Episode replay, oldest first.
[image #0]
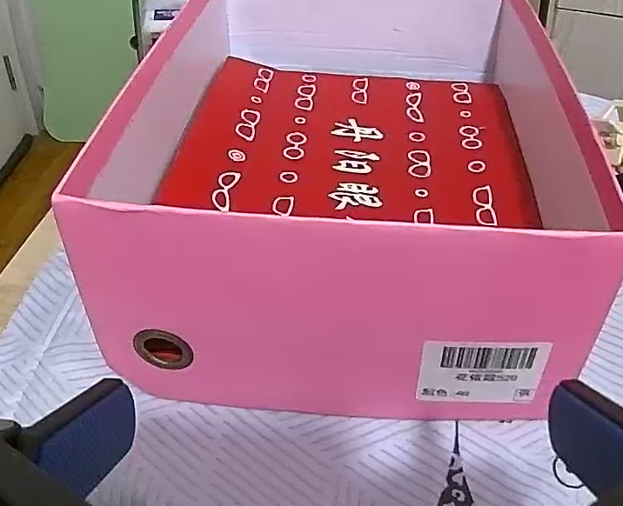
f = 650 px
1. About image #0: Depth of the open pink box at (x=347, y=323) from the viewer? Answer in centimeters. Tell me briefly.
It's roughly 23.2 cm from the lens.
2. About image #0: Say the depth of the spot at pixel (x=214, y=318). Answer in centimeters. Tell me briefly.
The camera is 24.2 cm from the spot at pixel (x=214, y=318).
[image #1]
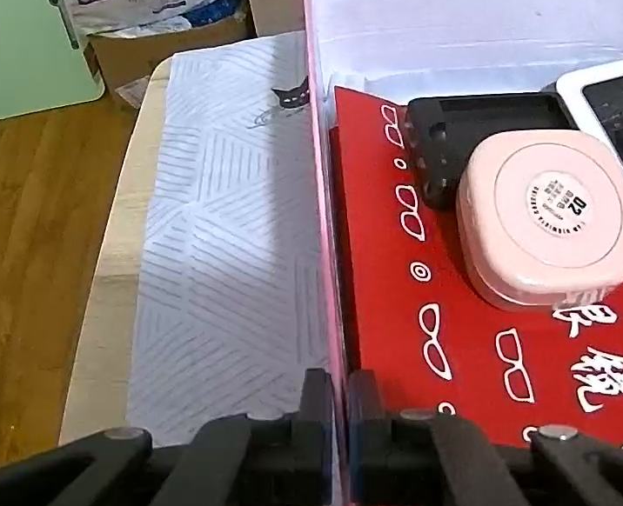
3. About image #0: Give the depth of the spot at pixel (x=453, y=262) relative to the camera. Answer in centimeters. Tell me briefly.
The camera is 20.9 cm from the spot at pixel (x=453, y=262).
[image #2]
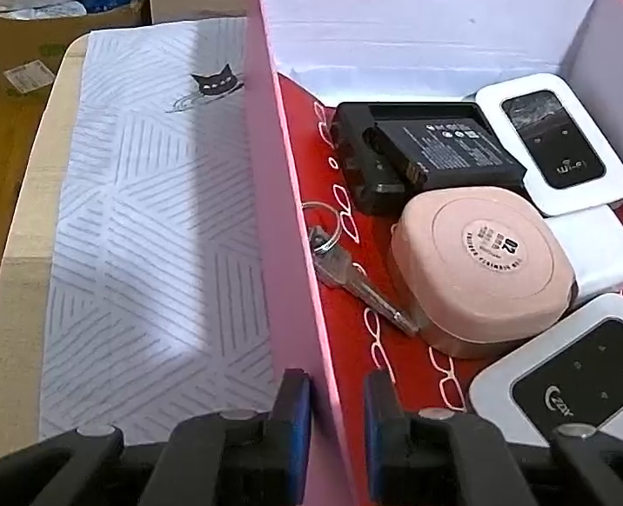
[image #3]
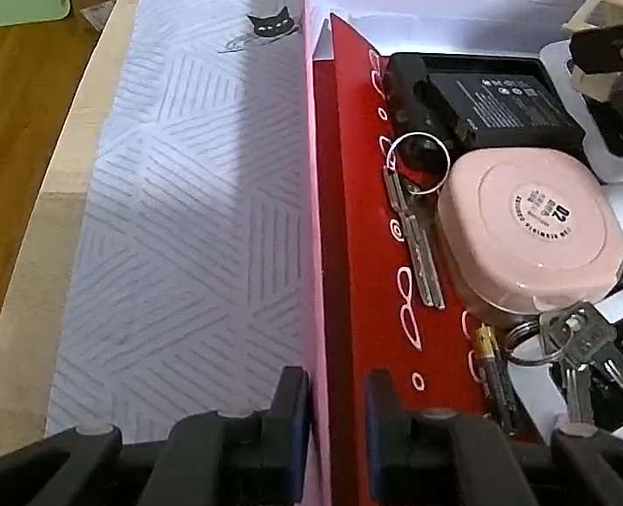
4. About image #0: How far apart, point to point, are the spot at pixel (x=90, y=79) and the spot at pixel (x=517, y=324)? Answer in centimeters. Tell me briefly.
approx 164.4 cm
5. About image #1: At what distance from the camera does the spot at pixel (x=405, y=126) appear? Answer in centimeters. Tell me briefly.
Depth: 32.5 cm.
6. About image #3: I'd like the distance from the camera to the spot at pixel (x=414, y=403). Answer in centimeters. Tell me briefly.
It's about 22.1 cm away.
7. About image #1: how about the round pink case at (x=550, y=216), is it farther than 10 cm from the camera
Yes
